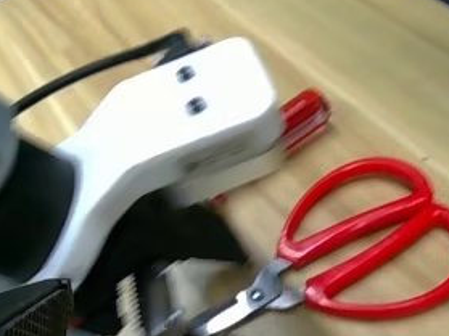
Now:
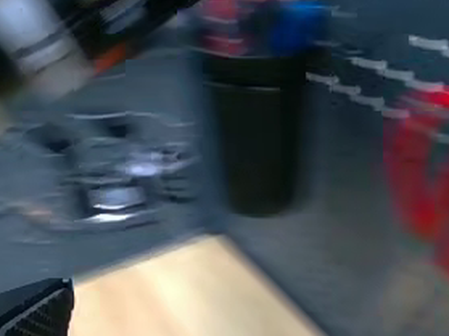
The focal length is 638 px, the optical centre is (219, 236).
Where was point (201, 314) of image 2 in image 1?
out of view
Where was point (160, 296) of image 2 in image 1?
out of view
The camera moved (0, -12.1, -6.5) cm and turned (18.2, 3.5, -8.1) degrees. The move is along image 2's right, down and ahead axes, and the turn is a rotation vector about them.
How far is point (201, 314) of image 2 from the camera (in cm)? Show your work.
Same point in image 1: out of view, so can't triangulate
Depth by eye ≈ 60.6 cm
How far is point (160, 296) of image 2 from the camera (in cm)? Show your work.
Same point in image 1: out of view, so can't triangulate
Depth by eye ≈ 63.6 cm
